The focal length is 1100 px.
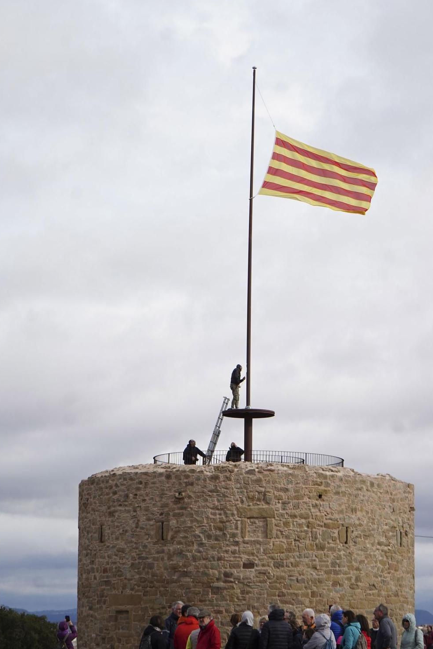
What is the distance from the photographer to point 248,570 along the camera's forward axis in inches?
876

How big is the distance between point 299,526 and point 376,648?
326 inches

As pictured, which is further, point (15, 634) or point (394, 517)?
point (15, 634)

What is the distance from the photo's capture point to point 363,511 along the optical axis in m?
23.4

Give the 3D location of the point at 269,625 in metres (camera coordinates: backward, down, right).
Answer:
(-13.52, 3.69, 0.65)

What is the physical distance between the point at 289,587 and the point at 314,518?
150 cm

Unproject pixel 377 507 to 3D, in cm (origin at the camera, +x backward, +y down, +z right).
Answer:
(-2372, 395, 348)

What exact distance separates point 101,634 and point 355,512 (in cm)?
601

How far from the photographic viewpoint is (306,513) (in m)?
22.7

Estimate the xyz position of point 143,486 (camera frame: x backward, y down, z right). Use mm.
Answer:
(-23308, 3427, -1530)

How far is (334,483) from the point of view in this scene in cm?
2310

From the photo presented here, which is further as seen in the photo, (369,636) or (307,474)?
(307,474)

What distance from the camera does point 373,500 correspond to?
2366cm

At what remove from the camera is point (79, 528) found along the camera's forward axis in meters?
25.0

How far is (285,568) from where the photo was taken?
2232 cm

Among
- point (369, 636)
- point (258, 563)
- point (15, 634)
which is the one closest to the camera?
point (369, 636)

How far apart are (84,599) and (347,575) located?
5.97 m

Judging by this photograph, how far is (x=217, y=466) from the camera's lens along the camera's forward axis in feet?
75.3

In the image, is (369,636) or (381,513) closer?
(369,636)

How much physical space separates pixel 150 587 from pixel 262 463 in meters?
3.43

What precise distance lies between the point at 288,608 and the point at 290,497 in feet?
7.26

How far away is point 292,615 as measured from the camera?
15.2 meters

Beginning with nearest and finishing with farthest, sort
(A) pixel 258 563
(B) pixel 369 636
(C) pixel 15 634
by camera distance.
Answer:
(B) pixel 369 636, (A) pixel 258 563, (C) pixel 15 634
